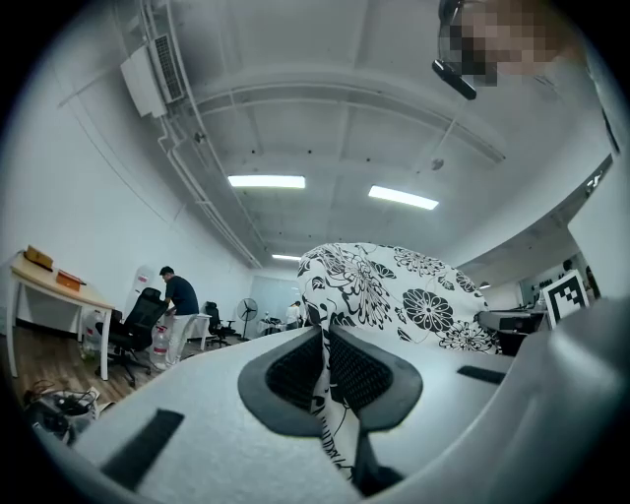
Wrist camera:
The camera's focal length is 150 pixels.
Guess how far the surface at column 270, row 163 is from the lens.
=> about 272.2 cm
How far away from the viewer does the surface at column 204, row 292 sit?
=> about 329.9 cm
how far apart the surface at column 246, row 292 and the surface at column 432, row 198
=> about 547.8 cm
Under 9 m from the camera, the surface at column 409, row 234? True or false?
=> true
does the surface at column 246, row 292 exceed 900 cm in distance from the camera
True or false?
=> false
